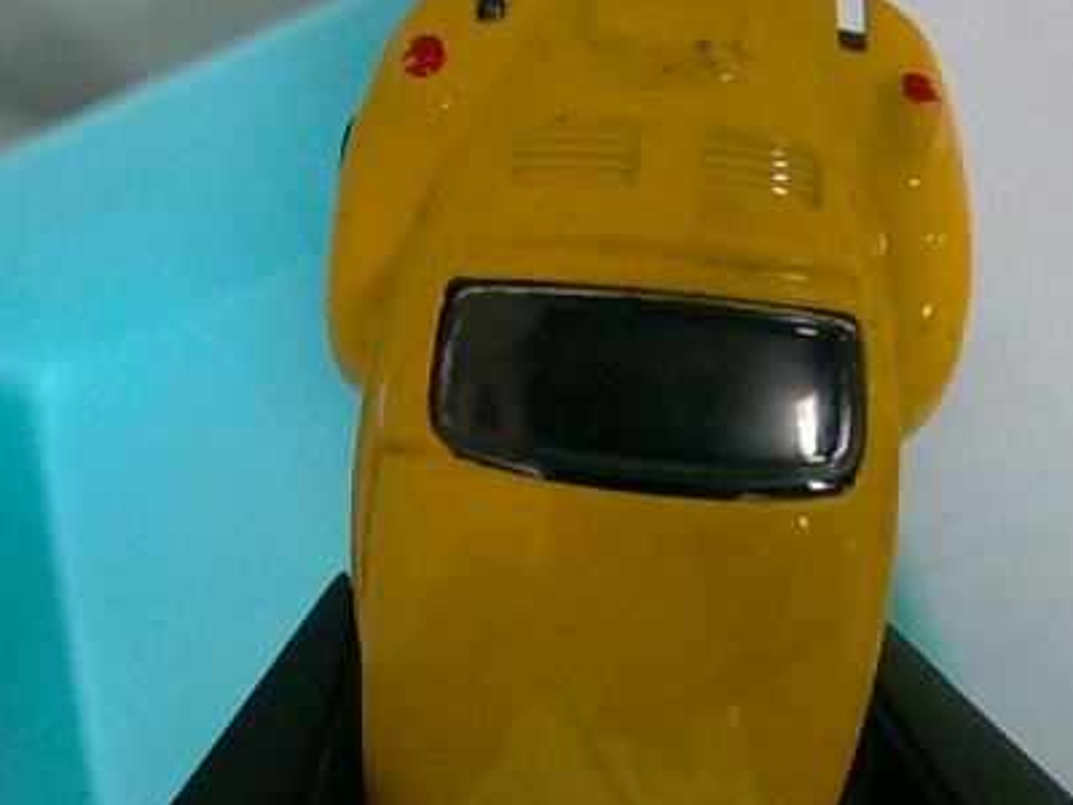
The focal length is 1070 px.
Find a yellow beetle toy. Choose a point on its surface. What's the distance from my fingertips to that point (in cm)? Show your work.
Where the fingertips would meet: at (562, 582), depth ≈ 10.2 cm
Yellow beetle toy: at (645, 476), depth ≈ 6.6 cm
Ahead = object depth - fingertip depth = 6.6 - 10.2 = -3.6 cm
Right of the fingertips ≈ 0.2 cm
Down from the fingertips ≈ -1.4 cm
Distance = √(ahead² + right² + down²) = √((-3.6)² + 0.2² + (-1.4)²) = 3.9 cm
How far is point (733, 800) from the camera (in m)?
0.070
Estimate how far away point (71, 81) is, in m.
0.308
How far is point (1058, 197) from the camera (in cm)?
29.7
